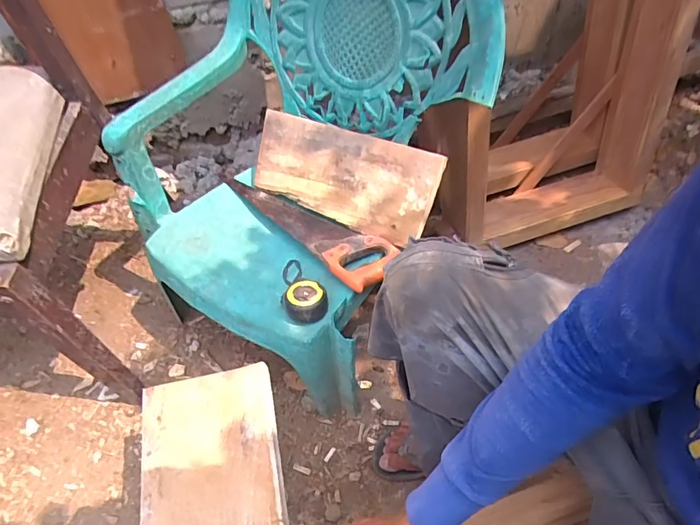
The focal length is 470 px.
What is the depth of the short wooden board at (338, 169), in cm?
89.6
